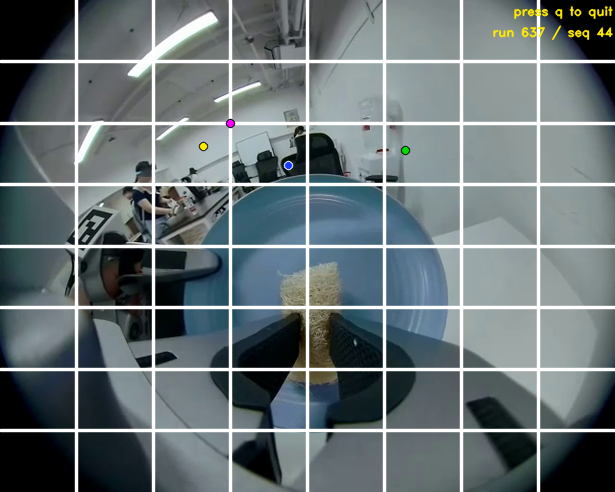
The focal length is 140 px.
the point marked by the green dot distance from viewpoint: 89.6 centimeters
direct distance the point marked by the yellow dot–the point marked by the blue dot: 506.8 centimeters
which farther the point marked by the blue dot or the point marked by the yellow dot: the point marked by the yellow dot
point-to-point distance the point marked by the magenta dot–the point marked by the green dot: 503.5 centimeters
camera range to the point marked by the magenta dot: 328.7 centimeters
